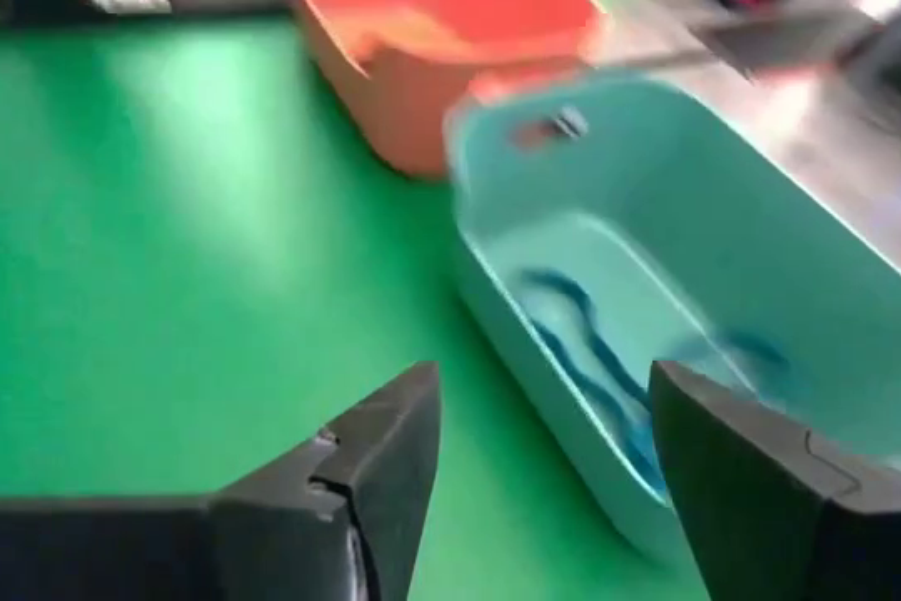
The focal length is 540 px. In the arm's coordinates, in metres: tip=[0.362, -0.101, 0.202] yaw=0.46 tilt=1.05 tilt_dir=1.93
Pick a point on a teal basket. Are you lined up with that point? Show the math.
Teal basket: pixel (743, 336)
Going straight down, the gripper lands at: (442, 594)
Gap right in the image ≈ 0.197 m
Gap up in the image ≈ 0.160 m
Image right, in the arm's axes = (cos(yaw), sin(yaw)) = (cos(0.46), sin(0.46)) = (0.896, 0.444)
Image up, in the arm's axes = (-sin(yaw), cos(yaw)) = (-0.444, 0.896)
Move = gap right · image right + gap up · image up = 0.197 · (0.896, 0.444) + 0.160 · (-0.444, 0.896) = (0.105, 0.231) m
New position = tip + move = (0.362, -0.101) + (0.105, 0.231) = (0.467, 0.130) m
Distance to move = √(0.105² + 0.231²) = 0.254 m
Lined up (within 0.02 m)? 0.254 ≥ 0.02, so no
